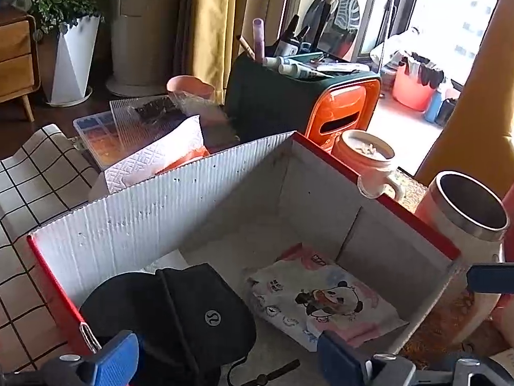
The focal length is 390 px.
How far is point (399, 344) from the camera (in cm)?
21.6
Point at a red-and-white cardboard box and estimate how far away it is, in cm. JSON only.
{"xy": [140, 212], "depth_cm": 29.7}
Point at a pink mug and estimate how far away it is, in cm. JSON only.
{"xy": [371, 160], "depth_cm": 40.4}
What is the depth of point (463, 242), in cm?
27.8
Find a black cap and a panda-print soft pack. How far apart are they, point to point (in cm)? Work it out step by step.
Black cap: pixel (181, 319), depth ~ 27.8 cm
Panda-print soft pack: pixel (322, 304), depth ~ 30.8 cm
Difference in the image plane ~ 11.2 cm
Depth difference = 30.8 - 27.8 = 3.0 cm
Total distance = sqrt(difference in the image plane**2 + depth difference**2) = sqrt(11.2**2 + 3.0**2) = 11.6 cm
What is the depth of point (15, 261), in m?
0.340
